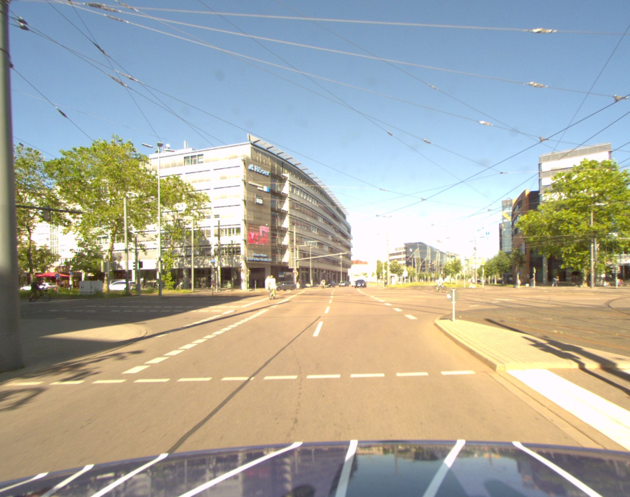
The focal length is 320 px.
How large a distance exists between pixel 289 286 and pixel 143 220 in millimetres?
21035

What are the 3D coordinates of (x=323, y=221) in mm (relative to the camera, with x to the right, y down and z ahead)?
(2648, -6444, 79592)

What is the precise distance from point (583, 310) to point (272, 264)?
5151 cm

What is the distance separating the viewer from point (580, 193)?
43.7 meters

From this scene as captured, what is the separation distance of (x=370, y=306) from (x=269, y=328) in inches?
312

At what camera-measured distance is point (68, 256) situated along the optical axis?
7203 cm

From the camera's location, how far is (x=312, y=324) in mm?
11560

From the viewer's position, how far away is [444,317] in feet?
39.3

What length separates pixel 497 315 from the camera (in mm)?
12072

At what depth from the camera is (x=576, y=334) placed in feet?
25.0

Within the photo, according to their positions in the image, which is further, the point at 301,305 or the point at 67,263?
the point at 67,263

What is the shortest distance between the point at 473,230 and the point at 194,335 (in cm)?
2958

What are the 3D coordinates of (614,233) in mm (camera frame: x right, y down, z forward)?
(46113, -2461, 43720)

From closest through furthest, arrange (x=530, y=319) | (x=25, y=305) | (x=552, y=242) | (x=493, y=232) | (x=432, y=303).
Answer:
(x=530, y=319), (x=432, y=303), (x=25, y=305), (x=493, y=232), (x=552, y=242)

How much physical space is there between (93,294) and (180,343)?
28812mm

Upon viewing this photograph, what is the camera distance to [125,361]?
7.38 metres

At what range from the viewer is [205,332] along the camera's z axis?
430 inches

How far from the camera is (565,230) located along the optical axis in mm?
45298

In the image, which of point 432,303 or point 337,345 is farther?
point 432,303

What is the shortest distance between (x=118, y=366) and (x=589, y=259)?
59.9 metres

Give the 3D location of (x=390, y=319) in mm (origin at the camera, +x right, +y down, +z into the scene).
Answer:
(3085, 2842, 12181)

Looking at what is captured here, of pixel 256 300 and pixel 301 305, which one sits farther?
pixel 256 300

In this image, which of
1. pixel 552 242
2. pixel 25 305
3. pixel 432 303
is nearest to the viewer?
pixel 432 303
